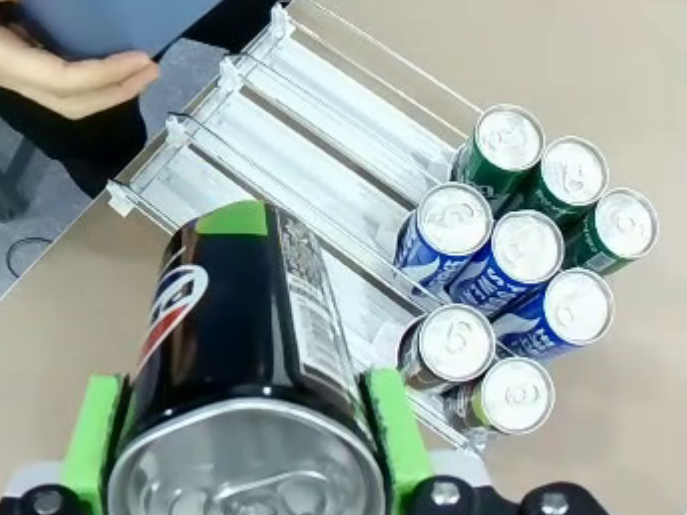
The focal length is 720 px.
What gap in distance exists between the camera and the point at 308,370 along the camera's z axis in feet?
0.408

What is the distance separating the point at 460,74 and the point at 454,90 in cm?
2.0

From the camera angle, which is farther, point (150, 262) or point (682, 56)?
point (682, 56)

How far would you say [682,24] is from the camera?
71.0 centimetres

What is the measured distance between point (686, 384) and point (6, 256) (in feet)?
4.514

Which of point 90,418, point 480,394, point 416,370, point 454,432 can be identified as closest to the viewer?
point 90,418

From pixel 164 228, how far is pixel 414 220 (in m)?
0.232

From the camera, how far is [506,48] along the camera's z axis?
679 mm

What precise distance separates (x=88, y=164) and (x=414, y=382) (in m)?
0.677

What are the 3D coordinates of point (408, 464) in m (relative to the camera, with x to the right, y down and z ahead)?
(0.012, 0.035, 0.120)

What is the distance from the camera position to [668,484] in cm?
58.4

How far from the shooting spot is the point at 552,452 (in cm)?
58.5

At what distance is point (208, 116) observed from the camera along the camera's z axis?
62.7 centimetres

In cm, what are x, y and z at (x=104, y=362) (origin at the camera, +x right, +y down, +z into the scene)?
(-19.6, 9.0, 57.0)

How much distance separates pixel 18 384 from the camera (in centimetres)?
55.7

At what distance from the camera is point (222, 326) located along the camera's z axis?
5.31 inches

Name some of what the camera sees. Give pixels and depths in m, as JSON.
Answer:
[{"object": "can", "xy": [240, 388], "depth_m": 0.115}]

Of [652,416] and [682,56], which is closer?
[652,416]
